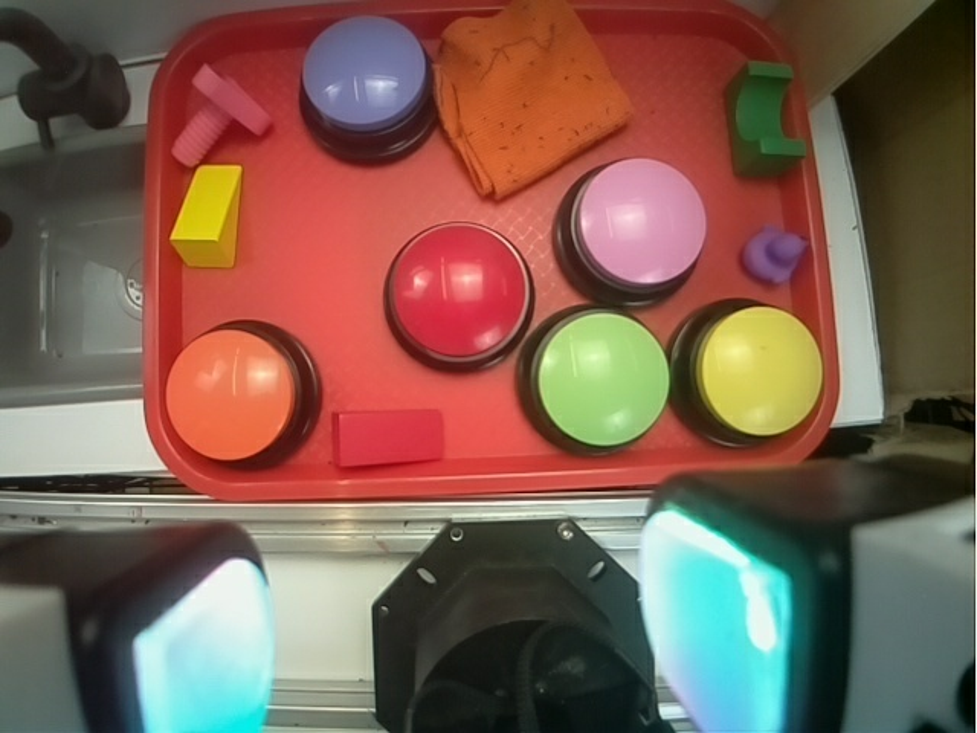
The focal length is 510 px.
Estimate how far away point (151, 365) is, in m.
0.293
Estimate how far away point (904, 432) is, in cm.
30.0
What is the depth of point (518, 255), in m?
0.284
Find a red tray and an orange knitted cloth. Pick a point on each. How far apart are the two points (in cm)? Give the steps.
Red tray: at (328, 246), depth ≈ 30.5 cm
Orange knitted cloth: at (527, 90), depth ≈ 28.3 cm
Offset across the image ≈ 14.6 cm
Depth offset = 30.5 − 28.3 = 2.2 cm
Straight-line distance = √(offset across the image² + depth offset²) = √(14.6² + 2.2²) = 14.8 cm
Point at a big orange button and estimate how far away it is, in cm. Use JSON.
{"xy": [234, 394], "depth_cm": 27.3}
